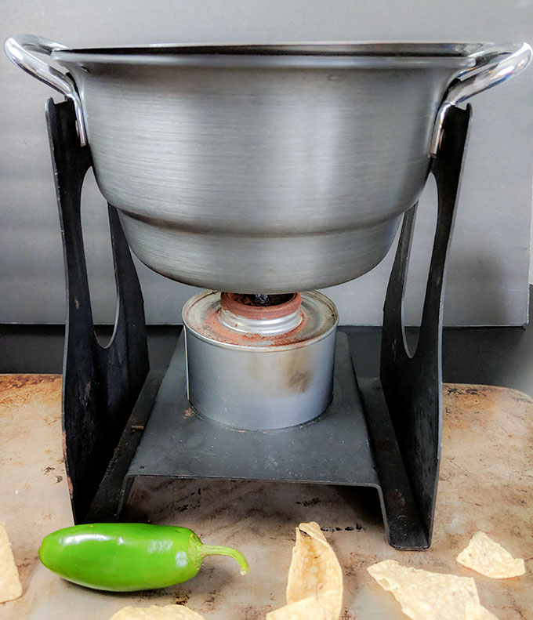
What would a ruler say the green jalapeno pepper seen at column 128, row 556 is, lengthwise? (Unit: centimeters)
Tip to tip, the green jalapeno pepper seen at column 128, row 556 measures about 9.8 cm.
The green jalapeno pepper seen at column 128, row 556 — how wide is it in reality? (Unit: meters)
For the green jalapeno pepper seen at column 128, row 556, the width is 0.032 m.
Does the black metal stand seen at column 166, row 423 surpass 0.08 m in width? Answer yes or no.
yes
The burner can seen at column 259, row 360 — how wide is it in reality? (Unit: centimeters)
A grasp on the burner can seen at column 259, row 360 requires a jaw opening of about 8.1 cm.
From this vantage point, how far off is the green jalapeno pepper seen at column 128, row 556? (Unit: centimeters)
The green jalapeno pepper seen at column 128, row 556 lies at roughly 44.6 cm from the camera.
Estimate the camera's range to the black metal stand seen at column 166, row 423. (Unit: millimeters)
From where the picture was taken, the black metal stand seen at column 166, row 423 is about 519 mm away.
